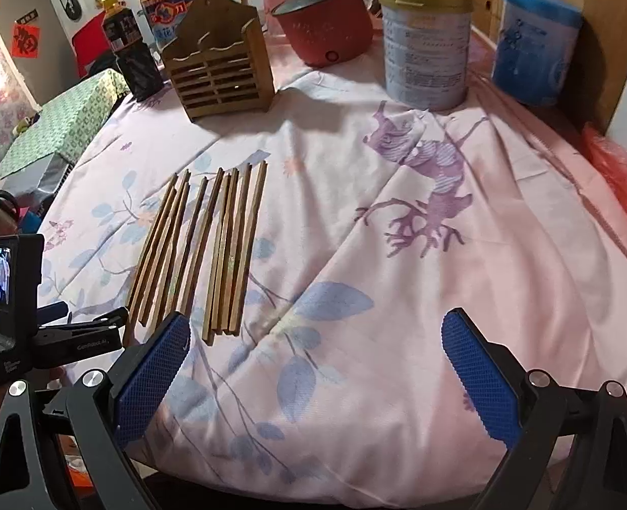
Looking at this photo, what's the depth of the spot at pixel 315,195, in centimeters? Digits only.
32.4

i need the depth for the spot at pixel 134,39
I need it in centimeters. Digits only.
45.2

depth from camera for the spot at pixel 340,468
I need it in centimeters. Digits only.
18.4

Please tell me the depth of the spot at pixel 112,165 as seen from the camera. I need it in centimeters. Digits only.
43.7

how much deeper in the frame is the spot at pixel 403,278 than the spot at pixel 227,409
I need it in centimeters. Digits only.
4.8

Check whether the distance from the camera to the spot at pixel 142,70 is below 90 centimetres. Write 1 for yes and 0 for no.
1

Using depth, how far is the spot at pixel 403,278 from the spot at pixel 134,39, in centimeters? Digits only.
67.7

